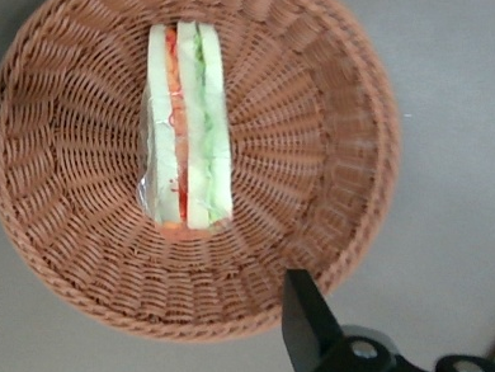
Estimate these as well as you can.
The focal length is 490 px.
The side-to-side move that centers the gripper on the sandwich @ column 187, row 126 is 0.02m right.
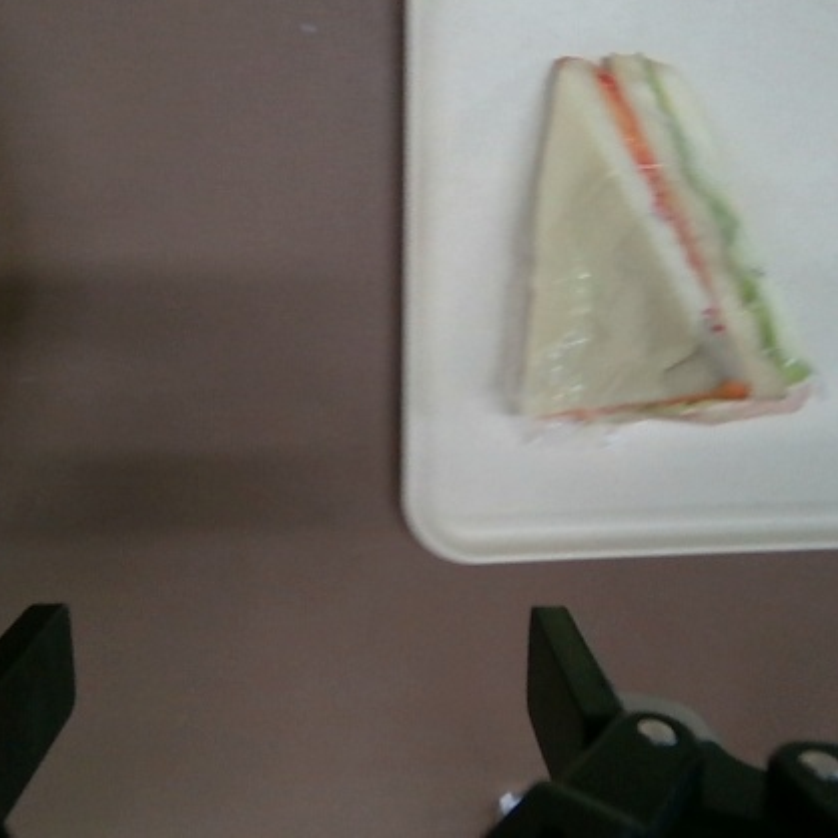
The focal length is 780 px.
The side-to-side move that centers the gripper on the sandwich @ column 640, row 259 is 0.12m right.
